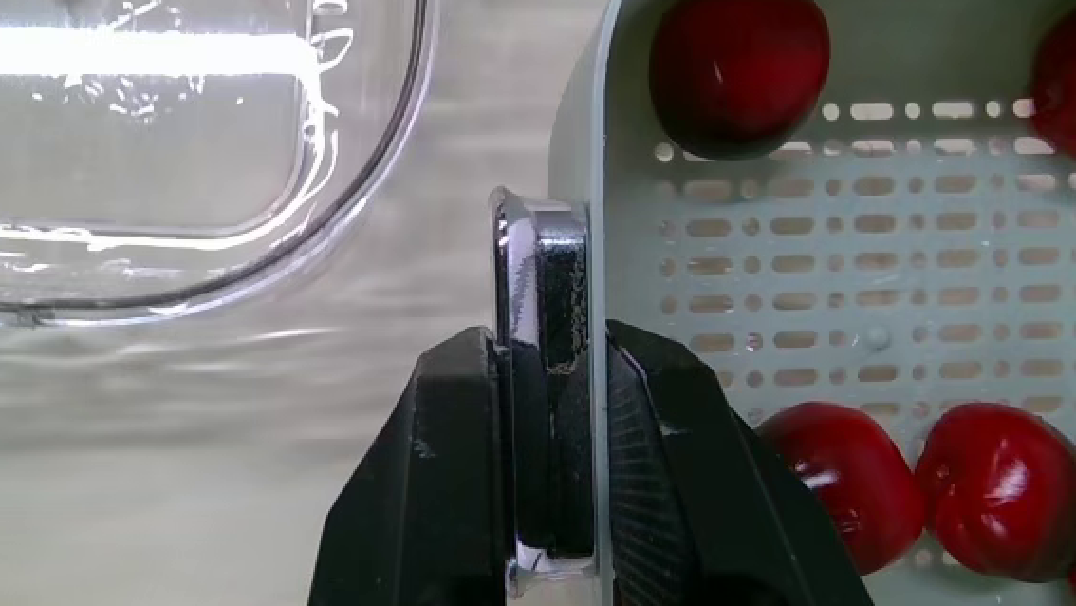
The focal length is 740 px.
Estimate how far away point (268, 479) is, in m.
0.15
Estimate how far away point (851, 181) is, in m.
0.15
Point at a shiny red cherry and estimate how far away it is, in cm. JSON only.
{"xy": [832, 447], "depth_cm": 12.3}
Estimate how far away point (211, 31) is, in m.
0.16
